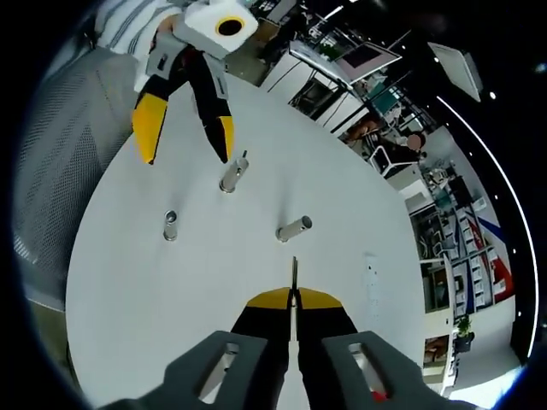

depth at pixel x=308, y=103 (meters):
2.278
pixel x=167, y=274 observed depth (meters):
0.175
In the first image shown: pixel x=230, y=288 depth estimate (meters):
0.216
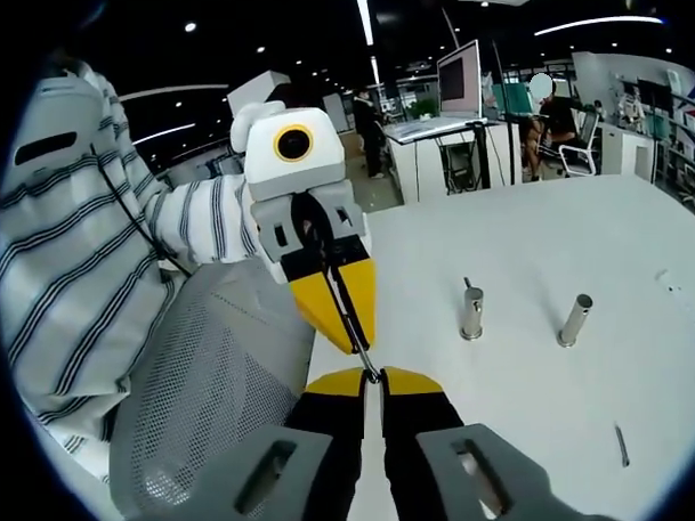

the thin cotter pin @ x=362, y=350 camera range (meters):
0.115
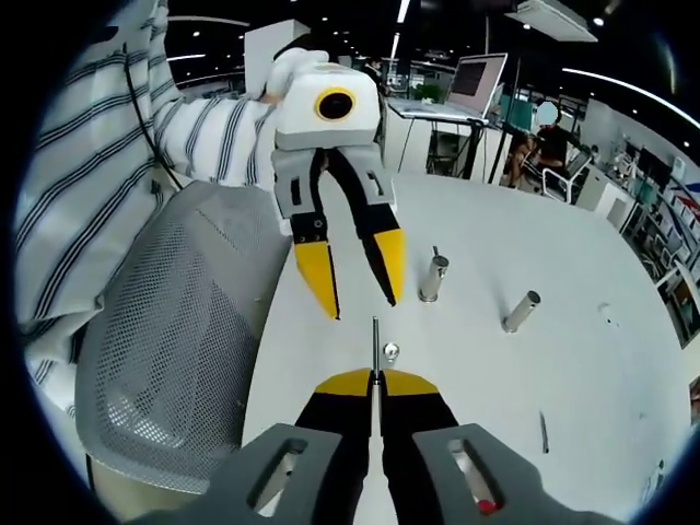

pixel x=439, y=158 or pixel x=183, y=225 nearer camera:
pixel x=183, y=225
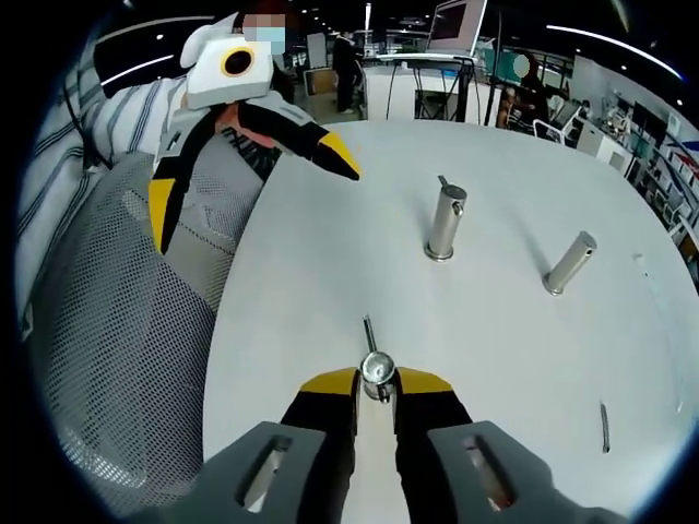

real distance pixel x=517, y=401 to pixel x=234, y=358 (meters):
0.209
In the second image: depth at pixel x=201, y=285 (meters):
0.273
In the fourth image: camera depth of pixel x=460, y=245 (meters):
0.203
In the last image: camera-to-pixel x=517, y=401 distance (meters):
0.115
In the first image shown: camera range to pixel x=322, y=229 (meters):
0.370
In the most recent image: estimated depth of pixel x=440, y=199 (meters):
0.156
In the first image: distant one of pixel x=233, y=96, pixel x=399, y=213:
pixel x=399, y=213
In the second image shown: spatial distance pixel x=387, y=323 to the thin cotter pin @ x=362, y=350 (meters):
0.195
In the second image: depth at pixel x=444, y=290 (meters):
0.316
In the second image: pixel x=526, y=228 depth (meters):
0.360
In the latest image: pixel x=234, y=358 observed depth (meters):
0.147
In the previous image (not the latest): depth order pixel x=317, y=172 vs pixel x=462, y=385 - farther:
pixel x=462, y=385
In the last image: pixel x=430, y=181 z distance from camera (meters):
0.271
